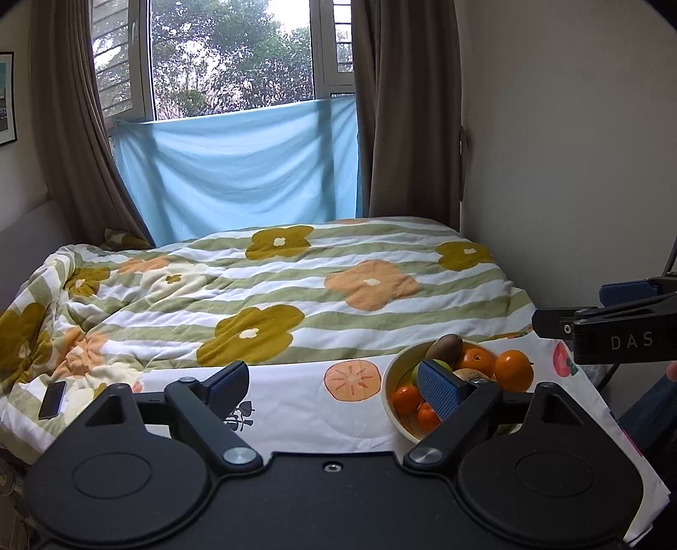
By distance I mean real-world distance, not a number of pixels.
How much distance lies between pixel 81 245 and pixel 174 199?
0.581m

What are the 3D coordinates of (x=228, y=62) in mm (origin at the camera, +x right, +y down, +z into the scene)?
(-530, -1170, 1214)

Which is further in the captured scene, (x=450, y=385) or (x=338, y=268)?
(x=338, y=268)

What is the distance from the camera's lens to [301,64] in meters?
1.288

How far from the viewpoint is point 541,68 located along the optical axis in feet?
2.260

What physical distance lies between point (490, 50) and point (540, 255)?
0.885 meters

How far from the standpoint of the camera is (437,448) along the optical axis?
0.064m

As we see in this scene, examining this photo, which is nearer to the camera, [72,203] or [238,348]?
[238,348]

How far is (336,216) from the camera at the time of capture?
1.715m

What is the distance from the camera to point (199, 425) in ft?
0.237

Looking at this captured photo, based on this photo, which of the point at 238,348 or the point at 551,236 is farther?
the point at 551,236

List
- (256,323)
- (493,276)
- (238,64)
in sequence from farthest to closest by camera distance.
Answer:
(238,64), (493,276), (256,323)

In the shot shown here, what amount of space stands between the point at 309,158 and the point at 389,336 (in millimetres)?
1129

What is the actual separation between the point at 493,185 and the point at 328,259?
0.799m

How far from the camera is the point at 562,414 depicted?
7.5 cm

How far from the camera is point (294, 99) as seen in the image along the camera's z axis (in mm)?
1387

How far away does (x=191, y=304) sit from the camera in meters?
0.970

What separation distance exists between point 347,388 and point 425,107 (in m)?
1.403

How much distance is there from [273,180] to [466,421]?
1648 mm

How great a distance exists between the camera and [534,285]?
103.7 centimetres

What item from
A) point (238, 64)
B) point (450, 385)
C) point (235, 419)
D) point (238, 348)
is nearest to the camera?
point (450, 385)

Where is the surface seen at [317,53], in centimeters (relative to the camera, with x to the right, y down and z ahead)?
(-7.7, -120.6, 124.4)

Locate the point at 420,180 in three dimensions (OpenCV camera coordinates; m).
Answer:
(0.445, -0.578, 1.493)
